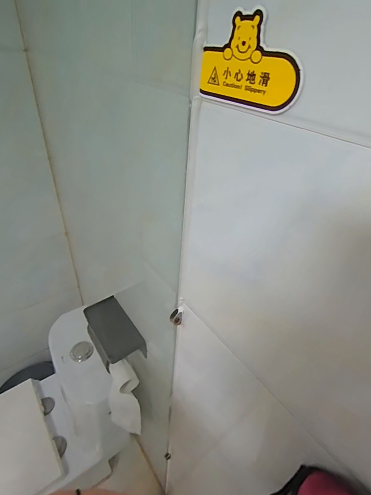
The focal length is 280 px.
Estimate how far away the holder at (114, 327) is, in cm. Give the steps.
Endpoints: (112, 295), (144, 357)
Physical span: about 18.4 cm
Apparent span = sqrt((144 - 112)^2 + (357 - 295)^2) = 70 px
Distance = focal length * physical span / apparent span = 280 * 18.4 / 70 = 73.6 cm
